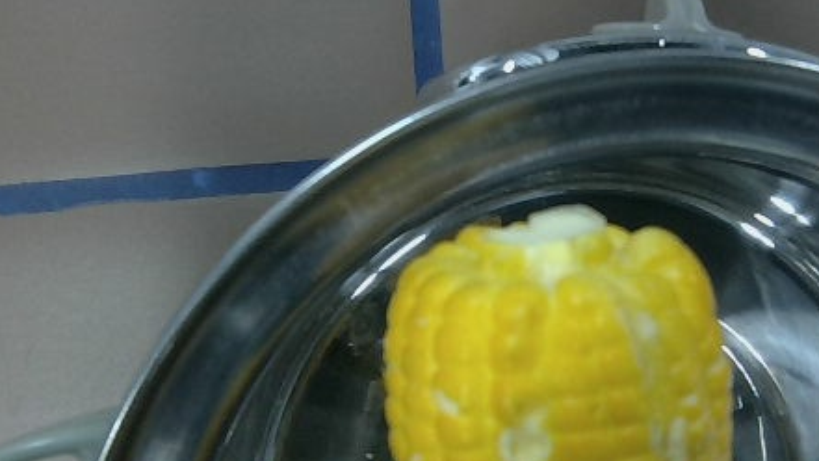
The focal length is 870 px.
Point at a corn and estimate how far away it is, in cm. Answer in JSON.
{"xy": [559, 372], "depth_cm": 11.7}
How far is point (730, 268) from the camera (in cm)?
23.8
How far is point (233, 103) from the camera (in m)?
0.281
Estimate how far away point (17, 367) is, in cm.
27.9
